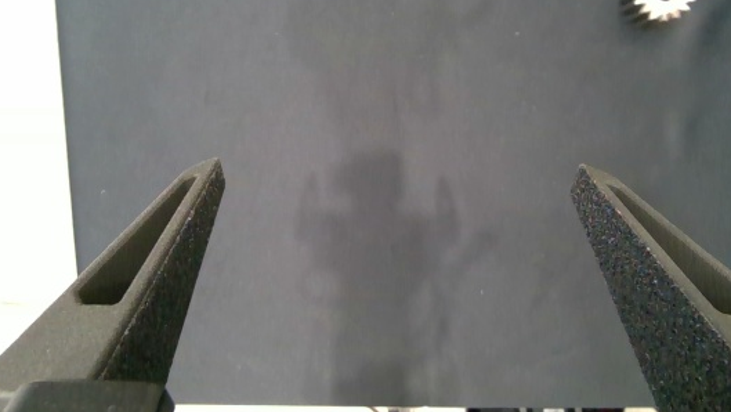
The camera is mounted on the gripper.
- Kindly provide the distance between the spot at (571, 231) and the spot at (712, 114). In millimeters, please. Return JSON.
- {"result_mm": 148}
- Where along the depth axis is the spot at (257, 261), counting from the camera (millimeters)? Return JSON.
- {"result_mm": 390}
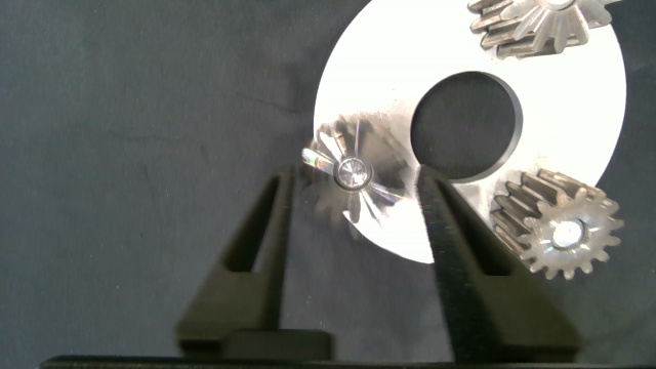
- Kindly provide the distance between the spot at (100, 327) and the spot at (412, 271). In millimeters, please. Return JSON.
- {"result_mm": 188}
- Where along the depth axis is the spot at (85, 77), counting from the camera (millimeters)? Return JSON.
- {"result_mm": 156}
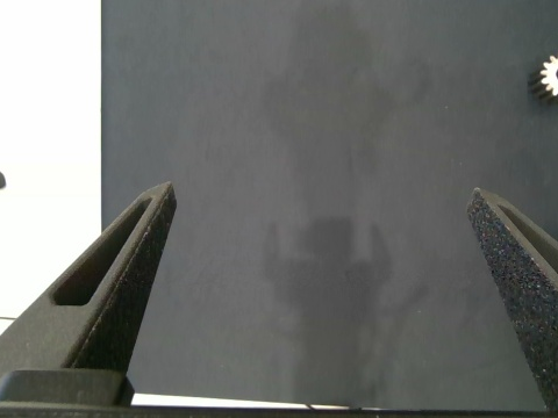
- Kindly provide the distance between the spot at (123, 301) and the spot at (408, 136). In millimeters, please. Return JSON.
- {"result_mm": 366}
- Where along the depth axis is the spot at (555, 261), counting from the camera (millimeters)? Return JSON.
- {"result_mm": 92}
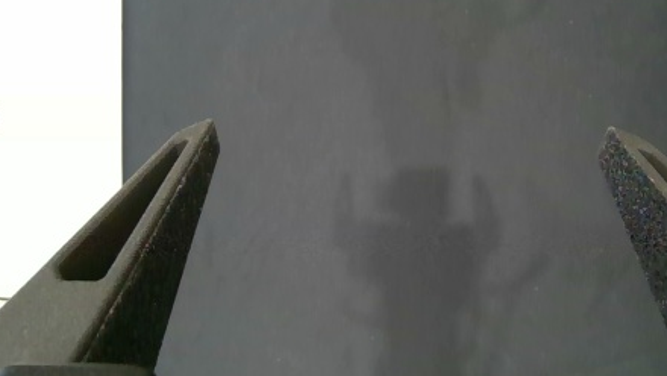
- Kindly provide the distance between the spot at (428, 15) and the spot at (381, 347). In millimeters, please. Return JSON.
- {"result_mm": 279}
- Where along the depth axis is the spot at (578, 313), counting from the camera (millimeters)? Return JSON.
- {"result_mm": 389}
